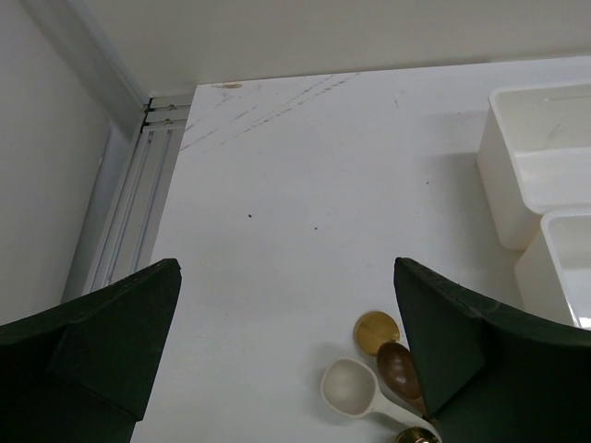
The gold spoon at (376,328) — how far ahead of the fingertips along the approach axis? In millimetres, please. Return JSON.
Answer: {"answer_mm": 60}
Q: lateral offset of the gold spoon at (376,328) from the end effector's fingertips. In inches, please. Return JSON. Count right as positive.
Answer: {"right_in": 3.2}
